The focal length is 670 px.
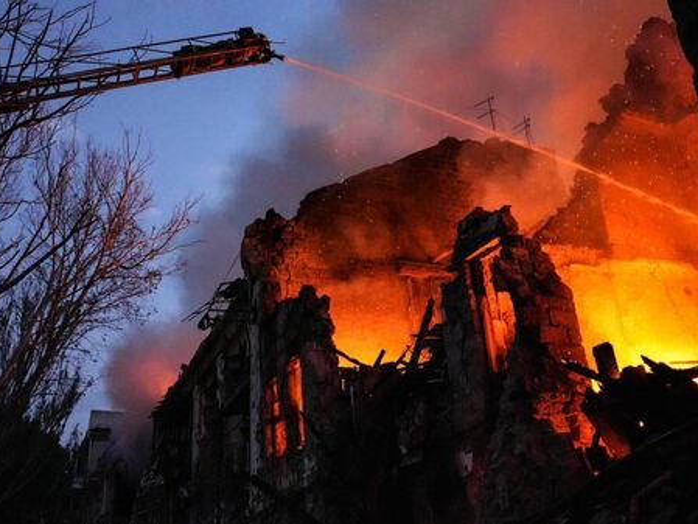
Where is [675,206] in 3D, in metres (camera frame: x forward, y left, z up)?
(18.87, -9.05, 1.55)

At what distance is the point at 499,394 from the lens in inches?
368

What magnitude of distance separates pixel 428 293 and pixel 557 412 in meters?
10.6

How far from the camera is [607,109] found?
20072 millimetres

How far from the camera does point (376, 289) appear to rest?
18.6 metres

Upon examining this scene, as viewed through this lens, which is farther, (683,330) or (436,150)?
(436,150)

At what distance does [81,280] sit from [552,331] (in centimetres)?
751

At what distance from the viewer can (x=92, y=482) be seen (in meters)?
40.7

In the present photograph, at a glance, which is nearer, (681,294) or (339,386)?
(339,386)

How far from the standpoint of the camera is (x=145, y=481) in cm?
2863

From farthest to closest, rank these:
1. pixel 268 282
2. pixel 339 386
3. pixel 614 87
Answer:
1. pixel 614 87
2. pixel 268 282
3. pixel 339 386

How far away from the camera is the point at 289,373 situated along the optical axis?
1472cm

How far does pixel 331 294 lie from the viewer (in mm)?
17807

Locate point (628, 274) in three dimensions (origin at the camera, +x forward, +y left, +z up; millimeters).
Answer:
(16659, -6856, -306)

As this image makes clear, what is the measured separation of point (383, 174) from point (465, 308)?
10.9 metres

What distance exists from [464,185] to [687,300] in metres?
7.32

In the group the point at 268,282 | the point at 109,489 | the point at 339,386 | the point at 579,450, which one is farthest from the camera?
the point at 109,489

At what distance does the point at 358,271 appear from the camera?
1859 cm

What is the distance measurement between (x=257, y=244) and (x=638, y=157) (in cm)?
1086

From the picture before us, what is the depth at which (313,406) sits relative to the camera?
13.1 metres

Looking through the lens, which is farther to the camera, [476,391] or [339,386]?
[339,386]

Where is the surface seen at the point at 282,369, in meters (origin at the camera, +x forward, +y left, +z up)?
(14.83, 1.48, -2.38)

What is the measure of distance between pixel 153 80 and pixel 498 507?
837 centimetres
